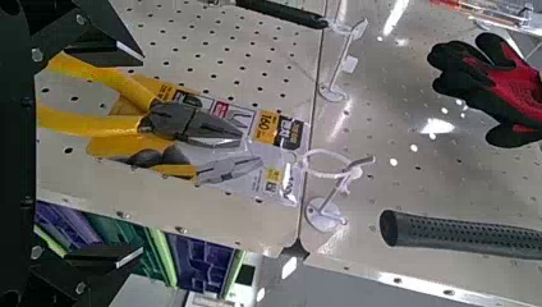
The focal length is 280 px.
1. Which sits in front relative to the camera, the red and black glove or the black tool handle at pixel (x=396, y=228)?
The black tool handle.
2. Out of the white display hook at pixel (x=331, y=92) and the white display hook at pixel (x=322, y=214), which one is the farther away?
The white display hook at pixel (x=331, y=92).
